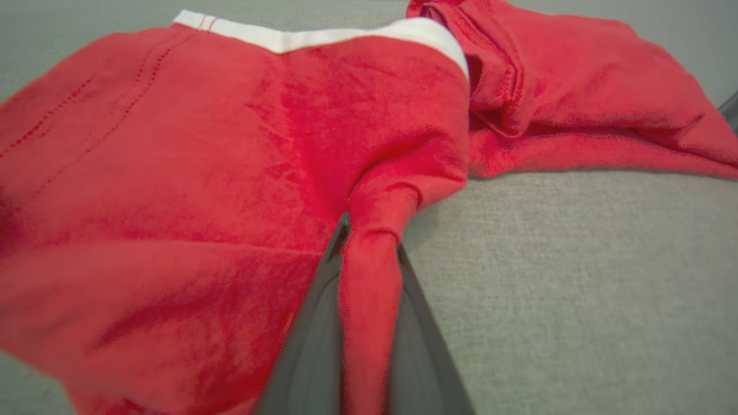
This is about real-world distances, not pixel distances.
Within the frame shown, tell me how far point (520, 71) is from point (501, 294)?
0.338 ft

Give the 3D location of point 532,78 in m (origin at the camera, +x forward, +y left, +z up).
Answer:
(0.136, -0.081, 0.061)

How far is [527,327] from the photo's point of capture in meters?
0.11

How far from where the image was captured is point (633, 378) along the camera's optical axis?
9.9 cm

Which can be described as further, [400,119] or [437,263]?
[437,263]

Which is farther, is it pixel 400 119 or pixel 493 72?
pixel 493 72

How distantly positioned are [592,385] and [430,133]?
10.7 centimetres

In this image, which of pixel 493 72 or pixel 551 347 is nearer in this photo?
pixel 551 347

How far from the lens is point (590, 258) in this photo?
124 millimetres

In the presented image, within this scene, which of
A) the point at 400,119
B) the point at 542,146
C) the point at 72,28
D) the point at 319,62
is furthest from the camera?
the point at 72,28

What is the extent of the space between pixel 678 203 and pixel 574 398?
126 mm

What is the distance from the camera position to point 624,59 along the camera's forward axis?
0.16m

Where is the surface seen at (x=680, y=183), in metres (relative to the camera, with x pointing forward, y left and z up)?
(0.151, -0.178, 0.012)

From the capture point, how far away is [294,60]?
0.12 metres

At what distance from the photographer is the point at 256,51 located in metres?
0.13

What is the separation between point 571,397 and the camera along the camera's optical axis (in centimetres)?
9.5

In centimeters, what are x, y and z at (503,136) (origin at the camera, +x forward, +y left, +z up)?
(14.3, -6.9, 3.5)

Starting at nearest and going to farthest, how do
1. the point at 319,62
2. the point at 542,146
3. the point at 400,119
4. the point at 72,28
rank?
the point at 400,119 < the point at 319,62 < the point at 542,146 < the point at 72,28

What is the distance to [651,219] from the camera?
0.14m

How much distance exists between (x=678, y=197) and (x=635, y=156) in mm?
32

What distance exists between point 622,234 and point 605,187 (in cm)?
2.9

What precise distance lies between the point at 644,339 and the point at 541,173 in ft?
0.27

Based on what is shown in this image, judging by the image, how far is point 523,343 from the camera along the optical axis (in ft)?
0.34
